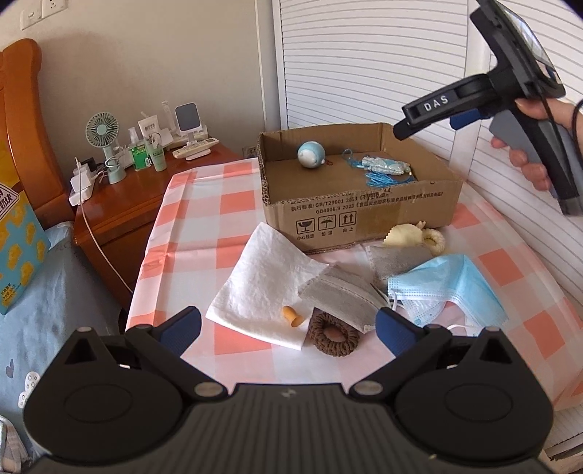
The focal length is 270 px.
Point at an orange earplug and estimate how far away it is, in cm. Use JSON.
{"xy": [292, 316], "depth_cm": 24.7}
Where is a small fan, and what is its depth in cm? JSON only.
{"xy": [107, 148], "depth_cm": 60.2}
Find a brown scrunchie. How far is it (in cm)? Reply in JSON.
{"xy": [332, 333], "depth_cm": 24.2}
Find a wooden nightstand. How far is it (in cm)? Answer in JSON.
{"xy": [120, 205], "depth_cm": 55.4}
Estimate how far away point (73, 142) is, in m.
0.644
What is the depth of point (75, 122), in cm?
61.5
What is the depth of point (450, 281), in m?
0.227
